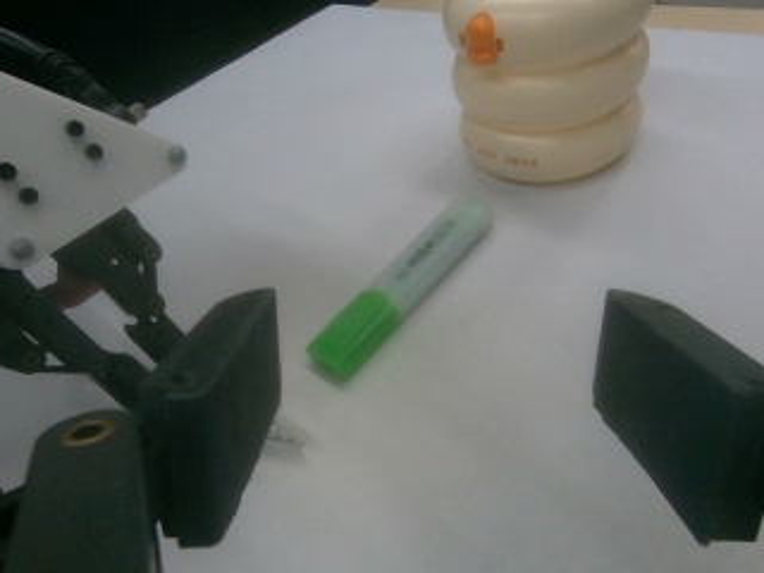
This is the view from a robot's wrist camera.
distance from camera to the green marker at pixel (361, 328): 22.7 cm
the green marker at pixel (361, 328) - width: 2.2 cm
